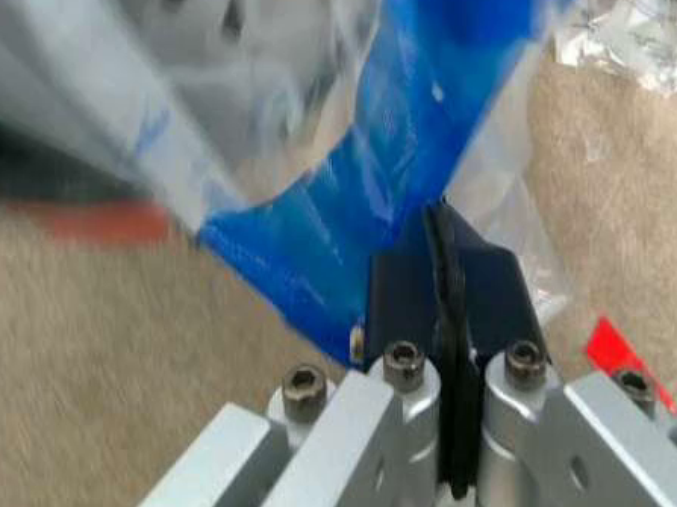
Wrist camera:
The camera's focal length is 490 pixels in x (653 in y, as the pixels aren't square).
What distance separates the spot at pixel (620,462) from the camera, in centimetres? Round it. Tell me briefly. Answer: The spot at pixel (620,462) sits 6 centimetres from the camera.
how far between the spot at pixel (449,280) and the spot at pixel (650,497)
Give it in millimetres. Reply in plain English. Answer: Straight-line distance, the spot at pixel (449,280) to the spot at pixel (650,497): 57 millimetres.
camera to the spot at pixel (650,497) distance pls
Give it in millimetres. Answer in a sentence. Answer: The distance from the camera to the spot at pixel (650,497) is 58 millimetres.
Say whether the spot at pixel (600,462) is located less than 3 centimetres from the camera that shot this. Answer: No.
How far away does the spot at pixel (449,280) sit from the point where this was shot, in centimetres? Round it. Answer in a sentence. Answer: Looking through the camera, the spot at pixel (449,280) is about 11 centimetres away.
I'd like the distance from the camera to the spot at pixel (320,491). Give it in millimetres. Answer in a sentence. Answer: Seen from the camera, the spot at pixel (320,491) lies at a depth of 65 millimetres.
